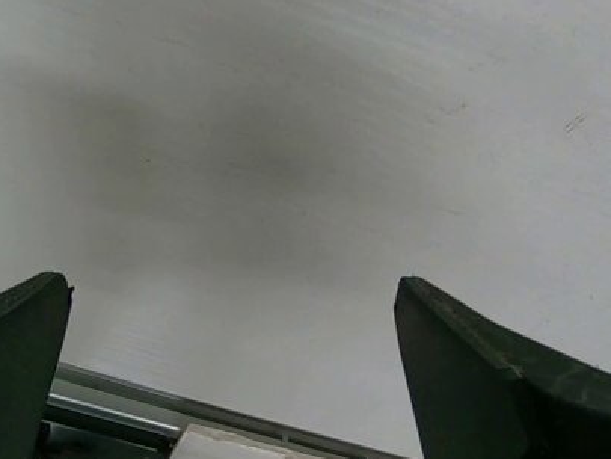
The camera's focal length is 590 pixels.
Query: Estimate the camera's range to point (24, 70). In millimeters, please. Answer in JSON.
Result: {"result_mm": 192}
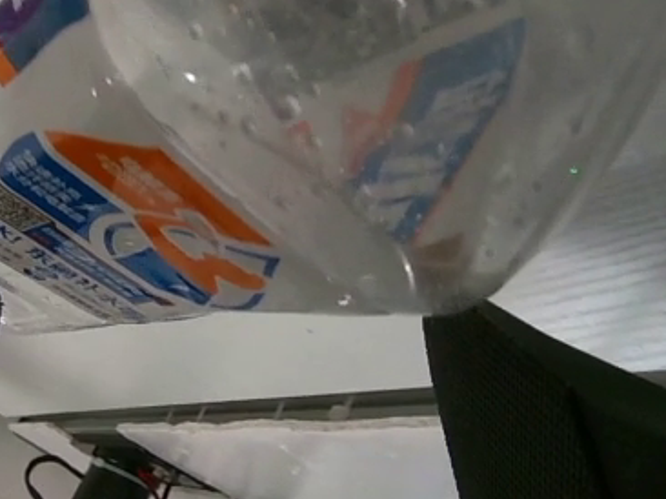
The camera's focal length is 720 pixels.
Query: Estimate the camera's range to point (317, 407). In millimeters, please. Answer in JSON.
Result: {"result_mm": 332}
